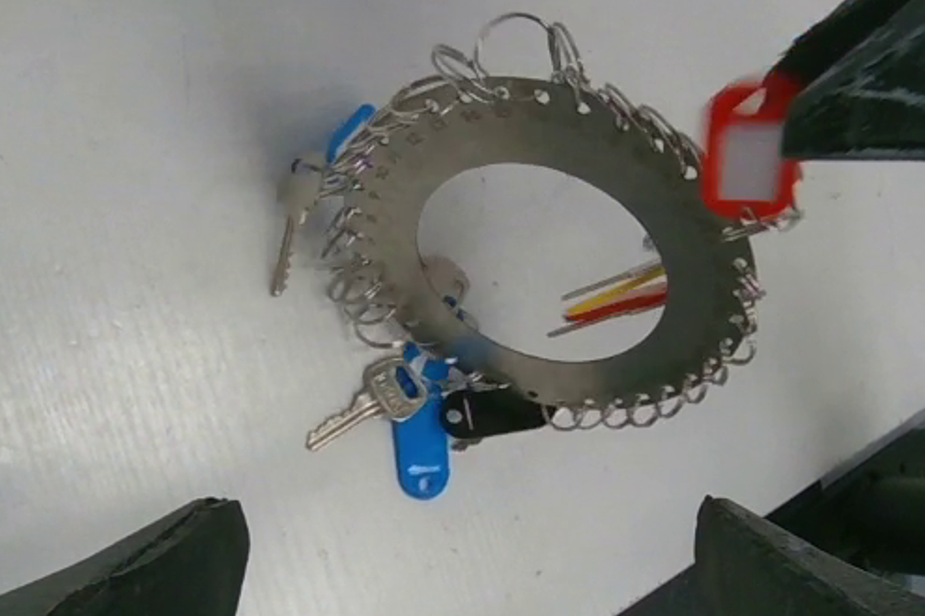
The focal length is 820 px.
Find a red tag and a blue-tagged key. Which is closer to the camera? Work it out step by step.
Red tag: at (748, 148), depth ≈ 18.4 cm
Blue-tagged key: at (419, 450), depth ≈ 32.7 cm
Comparison: 18.4 < 32.7
Closer: red tag
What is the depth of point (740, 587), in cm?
12.4
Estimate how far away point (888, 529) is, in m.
0.498
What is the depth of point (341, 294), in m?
0.314
